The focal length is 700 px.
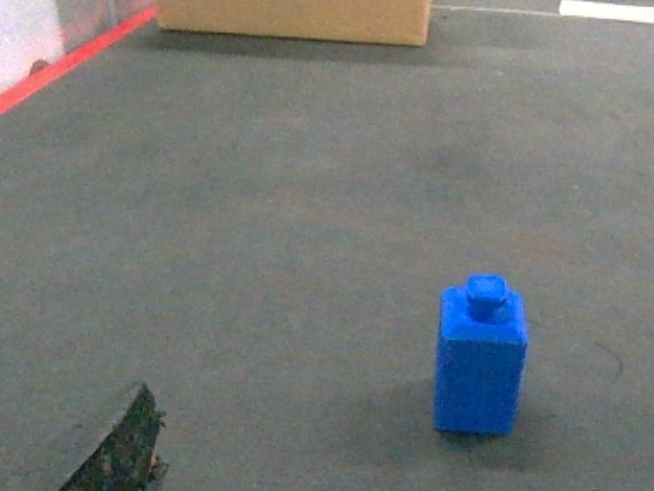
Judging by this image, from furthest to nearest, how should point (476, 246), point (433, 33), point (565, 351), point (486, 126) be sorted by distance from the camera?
point (433, 33), point (486, 126), point (476, 246), point (565, 351)

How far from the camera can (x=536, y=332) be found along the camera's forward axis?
0.474 m

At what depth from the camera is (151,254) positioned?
57.5 centimetres

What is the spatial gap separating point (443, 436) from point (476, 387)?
40mm

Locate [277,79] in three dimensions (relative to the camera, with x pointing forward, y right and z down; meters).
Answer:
(0.989, -0.068, -0.231)

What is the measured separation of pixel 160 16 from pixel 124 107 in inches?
14.78

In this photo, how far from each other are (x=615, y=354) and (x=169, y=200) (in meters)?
0.416

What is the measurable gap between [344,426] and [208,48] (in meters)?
0.859

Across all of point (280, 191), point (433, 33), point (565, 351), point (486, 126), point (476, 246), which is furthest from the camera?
point (433, 33)

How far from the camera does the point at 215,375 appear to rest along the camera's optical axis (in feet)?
1.458

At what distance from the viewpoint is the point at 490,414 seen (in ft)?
1.258

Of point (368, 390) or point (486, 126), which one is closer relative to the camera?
point (368, 390)

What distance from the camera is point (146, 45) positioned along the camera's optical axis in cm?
113.3

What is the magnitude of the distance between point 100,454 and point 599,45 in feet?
4.230

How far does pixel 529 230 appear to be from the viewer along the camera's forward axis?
0.607 meters

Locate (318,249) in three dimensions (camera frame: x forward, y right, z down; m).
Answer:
(0.578, -0.006, 0.004)

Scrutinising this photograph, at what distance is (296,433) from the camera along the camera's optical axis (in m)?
0.400

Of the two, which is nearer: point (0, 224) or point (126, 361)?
point (126, 361)

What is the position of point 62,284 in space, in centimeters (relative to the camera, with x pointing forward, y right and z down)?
(53.8, -19.5, 2.9)

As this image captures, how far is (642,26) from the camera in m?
1.358

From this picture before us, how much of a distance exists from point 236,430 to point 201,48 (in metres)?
0.848

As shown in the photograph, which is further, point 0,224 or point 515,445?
point 0,224

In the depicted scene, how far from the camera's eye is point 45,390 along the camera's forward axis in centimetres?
43.7
